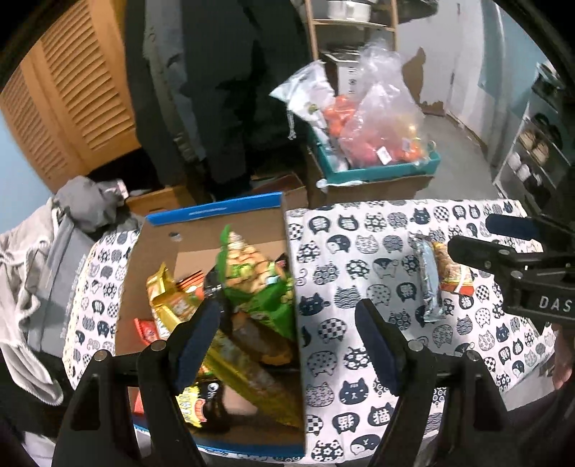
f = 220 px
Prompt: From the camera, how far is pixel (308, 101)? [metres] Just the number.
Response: 0.458

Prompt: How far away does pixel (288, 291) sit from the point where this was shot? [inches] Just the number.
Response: 9.0

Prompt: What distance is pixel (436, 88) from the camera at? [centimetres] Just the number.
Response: 107.3

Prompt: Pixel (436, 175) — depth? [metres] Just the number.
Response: 0.956

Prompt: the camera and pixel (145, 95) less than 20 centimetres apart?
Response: No.

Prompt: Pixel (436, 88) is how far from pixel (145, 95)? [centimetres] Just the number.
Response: 184.2

